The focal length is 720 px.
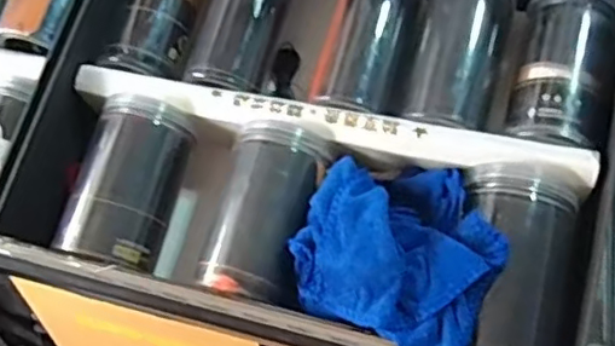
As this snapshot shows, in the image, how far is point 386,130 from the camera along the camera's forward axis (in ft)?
1.58

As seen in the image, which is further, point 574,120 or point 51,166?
point 51,166

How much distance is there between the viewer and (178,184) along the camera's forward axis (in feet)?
1.73

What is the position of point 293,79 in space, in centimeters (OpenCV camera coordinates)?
(-1.2, -7.4, 57.0)

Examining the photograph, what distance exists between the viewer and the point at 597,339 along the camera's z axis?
2.682 feet

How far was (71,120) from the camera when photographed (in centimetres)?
54.1

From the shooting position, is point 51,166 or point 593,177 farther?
point 51,166

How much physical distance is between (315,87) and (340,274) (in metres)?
0.15

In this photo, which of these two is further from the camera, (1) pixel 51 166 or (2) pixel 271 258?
(1) pixel 51 166

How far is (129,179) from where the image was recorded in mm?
500

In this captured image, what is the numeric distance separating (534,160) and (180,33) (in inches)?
11.17

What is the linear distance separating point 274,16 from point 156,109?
4.69 inches

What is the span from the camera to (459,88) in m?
0.49

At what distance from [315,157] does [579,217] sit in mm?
172

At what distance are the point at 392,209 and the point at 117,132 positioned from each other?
0.20 metres

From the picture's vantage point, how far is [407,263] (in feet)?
1.39

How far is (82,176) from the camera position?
0.50 meters

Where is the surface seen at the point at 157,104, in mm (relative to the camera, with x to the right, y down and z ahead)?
(-109, -49, 518)

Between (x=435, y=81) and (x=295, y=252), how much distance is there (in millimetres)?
157

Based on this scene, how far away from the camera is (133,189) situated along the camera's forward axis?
49.9 cm

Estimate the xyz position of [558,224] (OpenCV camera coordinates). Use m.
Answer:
(0.151, 0.031, 0.441)
